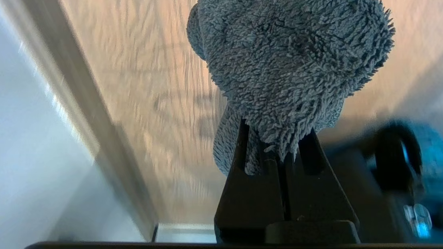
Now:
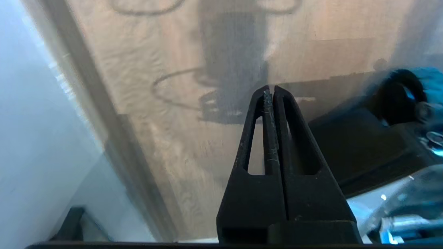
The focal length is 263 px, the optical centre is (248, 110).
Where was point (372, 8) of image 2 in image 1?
[388, 64]
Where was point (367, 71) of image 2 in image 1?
[369, 116]
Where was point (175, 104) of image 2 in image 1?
[171, 120]
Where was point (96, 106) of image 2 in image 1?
[90, 121]
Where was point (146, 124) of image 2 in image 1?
[140, 133]
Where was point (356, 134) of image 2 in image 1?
[346, 184]
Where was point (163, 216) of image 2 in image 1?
[147, 205]
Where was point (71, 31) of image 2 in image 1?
[69, 49]
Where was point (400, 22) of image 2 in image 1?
[412, 79]
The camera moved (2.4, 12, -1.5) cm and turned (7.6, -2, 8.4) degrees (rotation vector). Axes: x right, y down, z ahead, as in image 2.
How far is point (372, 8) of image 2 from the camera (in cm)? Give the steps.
Match in image 1: (388, 64)
Lens distortion: small
With the camera's turn undone = (388, 64) rotated by (-7.6, 2, -8.4) degrees = (391, 78)
Parallax in y = 78 - 8 = 70 px
Pixels from centre = 78 - 110 = -32 px
Depth = (focal length * move down - pixels from centre * move ahead) / parallax = (263 * 12 - (-32) * (-1.5)) / 70 = (3156 - 48) / 70 = 3108 / 70 = 44.4 cm
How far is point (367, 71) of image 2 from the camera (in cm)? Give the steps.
Match in image 1: (369, 116)
Lens distortion: small
With the camera's turn undone = (369, 116) rotated by (-7.6, 2, -8.4) degrees = (383, 133)
Parallax in y = 133 - 71 = 62 px
Pixels from centre = 133 - 110 = 23 px
Depth = (focal length * move down - pixels from centre * move ahead) / parallax = (263 * 12 - 23 * (-1.5)) / 62 = (3156 - (-34.5)) / 62 = 3190.5 / 62 = 51.5 cm
